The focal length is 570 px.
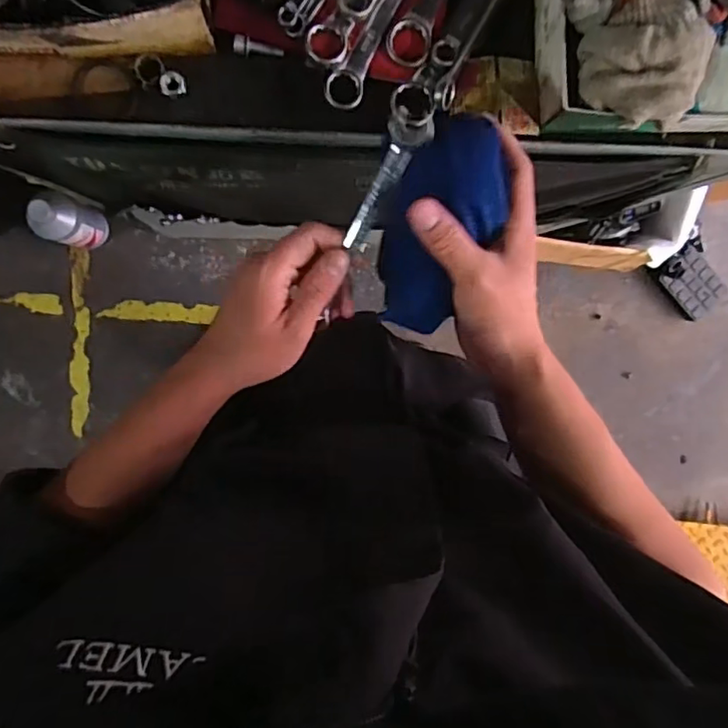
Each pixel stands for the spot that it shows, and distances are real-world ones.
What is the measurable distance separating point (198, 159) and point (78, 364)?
1.096 metres

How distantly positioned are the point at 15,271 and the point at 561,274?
4.526 ft

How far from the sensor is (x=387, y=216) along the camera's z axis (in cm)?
36.4

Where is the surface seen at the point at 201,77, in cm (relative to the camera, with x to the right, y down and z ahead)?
(-12.0, -21.3, 42.2)

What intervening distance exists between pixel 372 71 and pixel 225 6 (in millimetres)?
117

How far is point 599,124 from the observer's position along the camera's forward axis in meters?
0.419

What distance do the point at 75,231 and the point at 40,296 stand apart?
0.893ft

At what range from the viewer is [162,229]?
1.313 m

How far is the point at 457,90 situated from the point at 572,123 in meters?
0.090

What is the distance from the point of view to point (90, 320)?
4.489ft

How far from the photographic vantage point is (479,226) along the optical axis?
359 mm

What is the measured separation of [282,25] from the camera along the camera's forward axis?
415 millimetres

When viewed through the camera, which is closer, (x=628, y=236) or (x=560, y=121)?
(x=560, y=121)

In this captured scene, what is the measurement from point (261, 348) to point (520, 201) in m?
0.192

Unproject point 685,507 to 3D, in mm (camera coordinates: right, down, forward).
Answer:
(886, 395, 1564)

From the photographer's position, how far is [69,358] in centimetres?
138.3

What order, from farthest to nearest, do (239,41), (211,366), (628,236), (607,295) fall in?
(607,295)
(628,236)
(239,41)
(211,366)

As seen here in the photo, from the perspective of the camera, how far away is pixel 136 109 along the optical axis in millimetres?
423

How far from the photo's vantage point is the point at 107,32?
0.357m

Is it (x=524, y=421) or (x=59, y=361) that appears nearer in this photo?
(x=524, y=421)

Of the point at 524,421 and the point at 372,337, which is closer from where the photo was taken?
the point at 524,421

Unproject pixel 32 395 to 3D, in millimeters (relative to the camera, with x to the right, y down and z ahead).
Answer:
(-817, 78, 1399)

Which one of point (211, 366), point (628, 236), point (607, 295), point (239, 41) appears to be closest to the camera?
point (211, 366)
